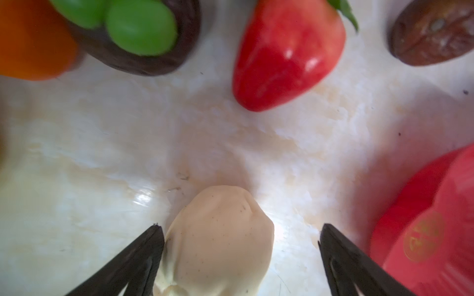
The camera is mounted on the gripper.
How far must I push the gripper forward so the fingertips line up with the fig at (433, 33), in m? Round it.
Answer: 0.07 metres from the fingertips.
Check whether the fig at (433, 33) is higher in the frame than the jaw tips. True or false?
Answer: True.
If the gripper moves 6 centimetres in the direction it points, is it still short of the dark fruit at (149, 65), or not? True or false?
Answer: false
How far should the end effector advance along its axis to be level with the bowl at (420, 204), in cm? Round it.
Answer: Roughly 3 centimetres ahead of the tips.
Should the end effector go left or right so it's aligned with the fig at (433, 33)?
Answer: Right, that's it.
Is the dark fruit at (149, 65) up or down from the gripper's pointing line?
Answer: It's up.
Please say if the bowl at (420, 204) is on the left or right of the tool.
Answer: Right for the bowl at (420, 204).
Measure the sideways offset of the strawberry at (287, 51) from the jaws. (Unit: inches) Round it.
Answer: Looks like 1 inch right.
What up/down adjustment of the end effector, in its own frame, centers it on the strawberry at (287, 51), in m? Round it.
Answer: It's 0.09 metres up in the gripper's frame.
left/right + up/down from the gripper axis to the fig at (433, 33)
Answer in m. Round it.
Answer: Shift 0.14 metres right and 0.10 metres up.
